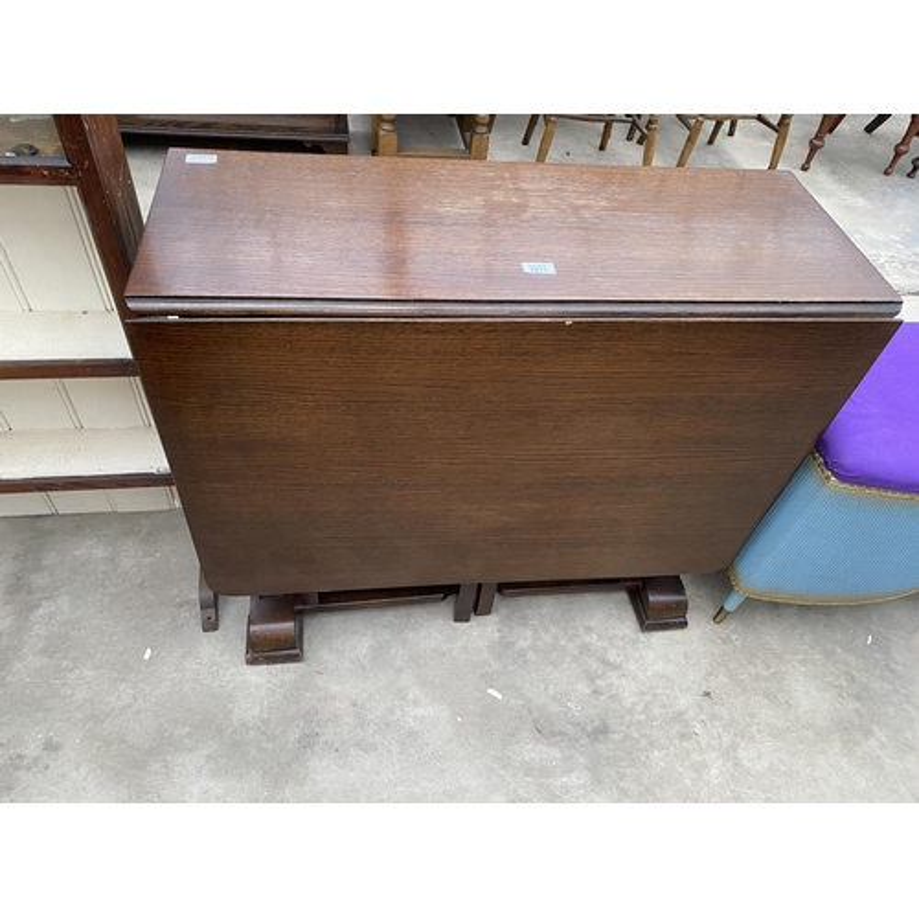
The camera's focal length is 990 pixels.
the wooden table top at (491, 238) vs the wooden foot at (272, 631), which is further away
Answer:
the wooden foot
Tell me the distance from the camera to the point at (304, 353).
Answer:
1.18 m
Depth of the point at (212, 397) from the viewer?
Answer:
1.21 m
Please estimate how far the wooden table top at (491, 238) lies from the wooden foot at (272, 631).
Answer:
0.70 m
How far from the camera would you say the point at (278, 546) is?
Answer:
1.41 m
